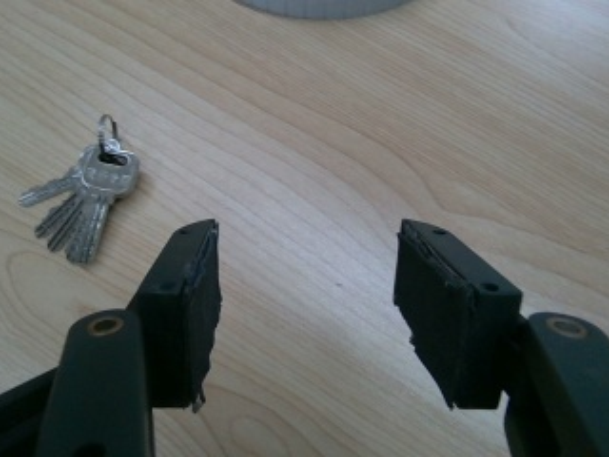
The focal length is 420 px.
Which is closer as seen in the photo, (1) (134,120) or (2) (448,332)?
(2) (448,332)

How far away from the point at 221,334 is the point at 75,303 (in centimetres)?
6.4

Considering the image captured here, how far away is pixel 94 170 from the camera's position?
17.4 centimetres

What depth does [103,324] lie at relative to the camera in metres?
0.067

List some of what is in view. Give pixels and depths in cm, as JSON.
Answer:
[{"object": "keys", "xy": [82, 195], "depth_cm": 17.4}]

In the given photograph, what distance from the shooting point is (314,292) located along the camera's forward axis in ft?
0.560

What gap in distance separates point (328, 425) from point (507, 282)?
10.6 centimetres

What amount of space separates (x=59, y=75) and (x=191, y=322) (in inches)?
7.59

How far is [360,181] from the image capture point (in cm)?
18.7

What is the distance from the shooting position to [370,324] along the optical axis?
6.60 inches

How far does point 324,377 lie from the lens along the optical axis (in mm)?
160

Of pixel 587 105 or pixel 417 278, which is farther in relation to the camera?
pixel 587 105

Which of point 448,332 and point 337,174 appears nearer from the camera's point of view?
point 448,332

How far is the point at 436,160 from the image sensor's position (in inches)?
7.53

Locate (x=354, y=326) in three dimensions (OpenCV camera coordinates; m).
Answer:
(0.020, 0.039, 0.167)

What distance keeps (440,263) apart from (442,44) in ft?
0.546

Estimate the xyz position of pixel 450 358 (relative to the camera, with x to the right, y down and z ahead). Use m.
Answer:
(0.027, 0.024, 0.079)

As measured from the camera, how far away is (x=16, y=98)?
0.649ft
